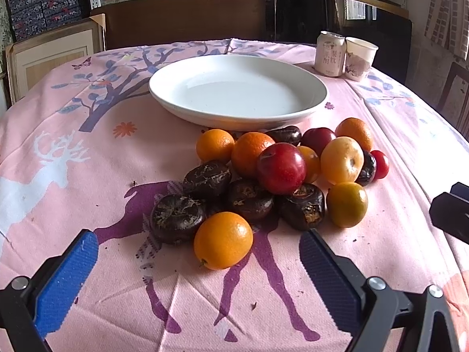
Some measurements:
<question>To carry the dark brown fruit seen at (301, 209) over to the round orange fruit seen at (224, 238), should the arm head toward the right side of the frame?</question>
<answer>no</answer>
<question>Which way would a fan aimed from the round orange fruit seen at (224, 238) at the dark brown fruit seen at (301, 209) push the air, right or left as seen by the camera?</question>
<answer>right</answer>
